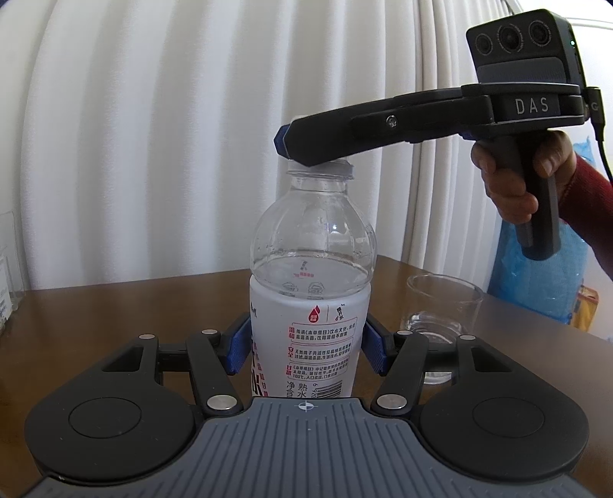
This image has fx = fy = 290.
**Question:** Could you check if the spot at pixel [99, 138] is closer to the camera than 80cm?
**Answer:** Yes.

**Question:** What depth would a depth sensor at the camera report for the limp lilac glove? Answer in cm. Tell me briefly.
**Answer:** The camera can't see the limp lilac glove from here.

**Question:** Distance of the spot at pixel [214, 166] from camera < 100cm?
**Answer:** Yes.

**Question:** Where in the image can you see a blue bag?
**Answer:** [536, 276]

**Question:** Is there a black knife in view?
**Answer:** No.

